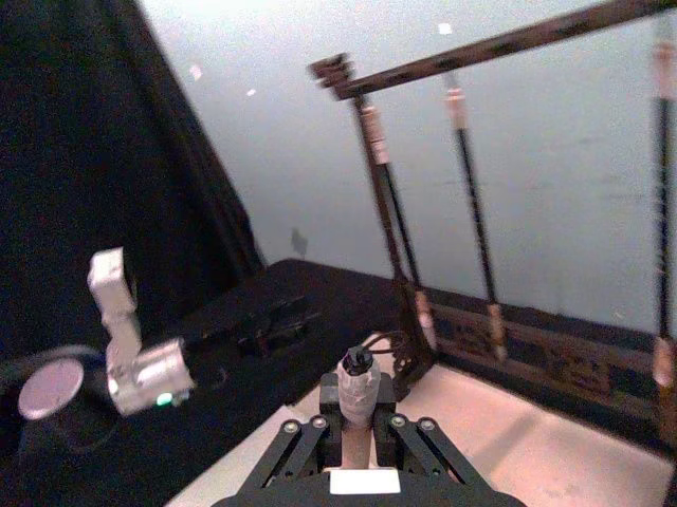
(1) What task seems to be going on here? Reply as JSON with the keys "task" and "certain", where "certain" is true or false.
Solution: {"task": "handling a brush-like item at a hanging rack, perhaps to hang it up or take it down", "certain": false}
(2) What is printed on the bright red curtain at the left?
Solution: The curtain is black, not red.
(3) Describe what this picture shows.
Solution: A black gripper holds a pale object with a dark tip in front of a dark wooden rack with slender brush-like items hanging from it, with a white device and a dark curtain to the left.
(4) Quick one: the surface at <641, 302> or the surface at <582, 94>, which is farther out from the camera?
Solution: the surface at <641, 302>
(5) i need the depth for the brush at <359, 370>
Measure in centimetres.
Solution: ~13.2 cm
